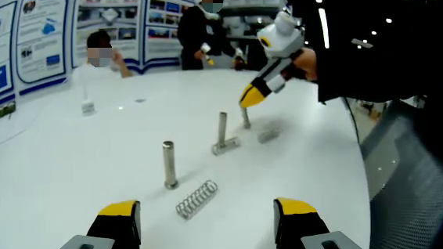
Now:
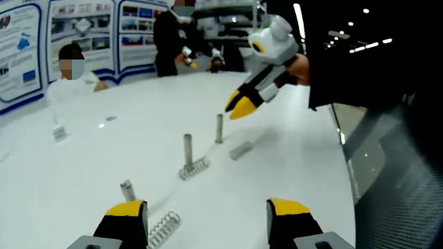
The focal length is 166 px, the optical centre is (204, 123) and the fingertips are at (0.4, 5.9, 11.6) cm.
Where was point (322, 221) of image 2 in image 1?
[334, 217]
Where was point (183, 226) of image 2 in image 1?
[217, 196]
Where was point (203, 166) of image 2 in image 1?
[234, 145]
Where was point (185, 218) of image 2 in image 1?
[219, 188]
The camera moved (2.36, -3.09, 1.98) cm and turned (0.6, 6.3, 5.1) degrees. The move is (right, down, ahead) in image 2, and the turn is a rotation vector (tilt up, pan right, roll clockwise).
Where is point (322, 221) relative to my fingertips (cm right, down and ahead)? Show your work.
Match in image 1: (334, 217)
Lens distortion: too large to triangulate
Depth: about 14.0 cm
Right of the camera: about 14.7 cm
Down from the camera: about 12.2 cm
Offset = (right, down, depth) - fingertips = (14.7, 12.2, 14.0) - (0.4, 5.9, 11.6) = (14.3, 6.3, 2.4) cm
Between the fingers? no
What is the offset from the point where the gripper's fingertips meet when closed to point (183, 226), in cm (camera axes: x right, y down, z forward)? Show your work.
Match in image 1: (217, 196)
Lens distortion: too large to triangulate
Depth: about 15.6 cm
Right of the camera: about -2.3 cm
Down from the camera: about 11.2 cm
Offset = (right, down, depth) - fingertips = (-2.3, 11.2, 15.6) - (0.4, 5.9, 11.6) = (-2.7, 5.3, 4.0) cm
Between the fingers? no
